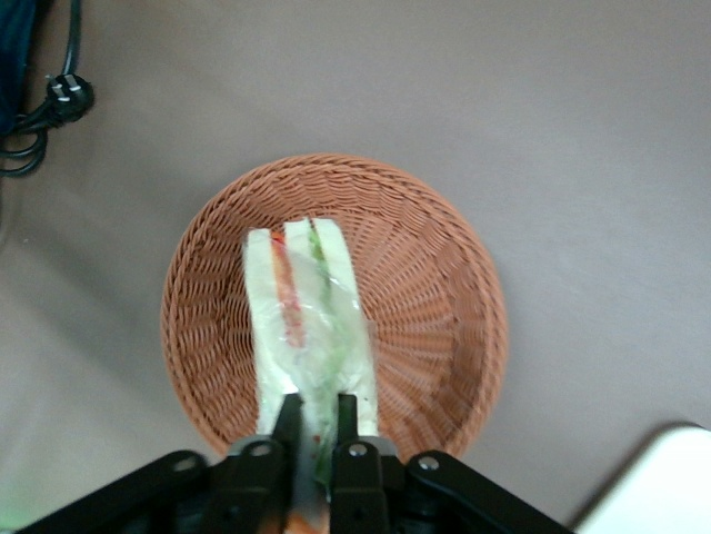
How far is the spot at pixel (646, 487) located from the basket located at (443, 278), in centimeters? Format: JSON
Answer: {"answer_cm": 24.8}
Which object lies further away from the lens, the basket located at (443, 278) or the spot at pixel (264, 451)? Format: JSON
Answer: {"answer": "basket located at (443, 278)"}
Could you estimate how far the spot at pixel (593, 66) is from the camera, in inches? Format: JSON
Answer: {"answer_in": 13.7}
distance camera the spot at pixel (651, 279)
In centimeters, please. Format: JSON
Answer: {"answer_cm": 35.4}
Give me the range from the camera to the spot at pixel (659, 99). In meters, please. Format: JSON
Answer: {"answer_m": 0.341}
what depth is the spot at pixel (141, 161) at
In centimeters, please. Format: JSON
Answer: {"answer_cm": 42.9}
